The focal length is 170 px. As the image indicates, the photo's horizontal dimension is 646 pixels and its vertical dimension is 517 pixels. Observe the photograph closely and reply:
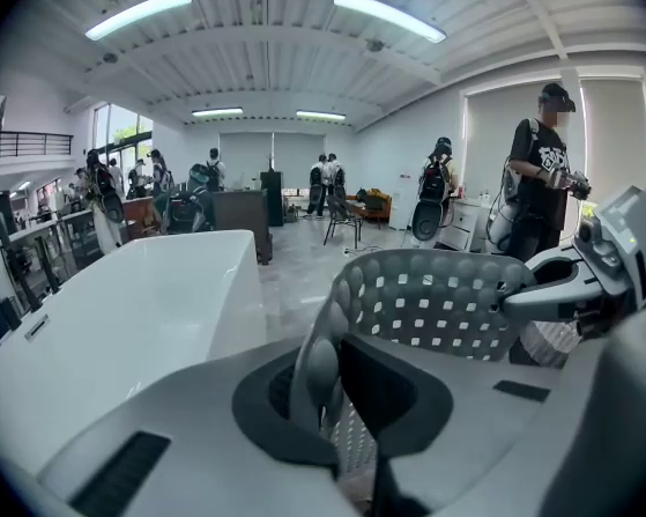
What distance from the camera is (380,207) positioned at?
132.29 inches

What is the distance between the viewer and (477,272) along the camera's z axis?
134 millimetres

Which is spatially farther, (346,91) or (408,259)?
(346,91)

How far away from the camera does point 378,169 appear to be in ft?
13.369

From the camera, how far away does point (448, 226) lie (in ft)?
6.478

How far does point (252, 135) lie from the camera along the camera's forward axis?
4167 mm

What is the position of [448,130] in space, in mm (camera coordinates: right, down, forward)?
(2098, -2159, 2082)

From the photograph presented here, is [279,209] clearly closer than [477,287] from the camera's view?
No

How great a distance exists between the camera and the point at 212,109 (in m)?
2.838

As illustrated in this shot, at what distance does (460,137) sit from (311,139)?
3993mm

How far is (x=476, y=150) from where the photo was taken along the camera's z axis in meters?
1.792

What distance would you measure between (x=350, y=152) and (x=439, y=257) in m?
5.754

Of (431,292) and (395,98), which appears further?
(395,98)

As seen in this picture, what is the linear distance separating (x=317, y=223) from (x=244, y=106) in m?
3.474

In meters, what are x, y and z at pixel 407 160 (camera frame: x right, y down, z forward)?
(1.762, -2.074, 3.118)

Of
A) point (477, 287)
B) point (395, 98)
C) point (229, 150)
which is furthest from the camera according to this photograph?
point (229, 150)

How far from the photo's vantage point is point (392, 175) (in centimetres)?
364.8

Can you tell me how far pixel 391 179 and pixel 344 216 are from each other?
2.440 metres

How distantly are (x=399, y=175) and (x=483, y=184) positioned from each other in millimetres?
1897

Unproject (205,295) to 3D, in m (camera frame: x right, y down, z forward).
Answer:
(-0.638, 0.205, 0.855)

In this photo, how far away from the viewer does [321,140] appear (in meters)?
4.612

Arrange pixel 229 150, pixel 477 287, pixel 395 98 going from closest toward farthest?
pixel 477 287
pixel 395 98
pixel 229 150

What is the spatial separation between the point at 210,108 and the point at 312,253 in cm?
443.6
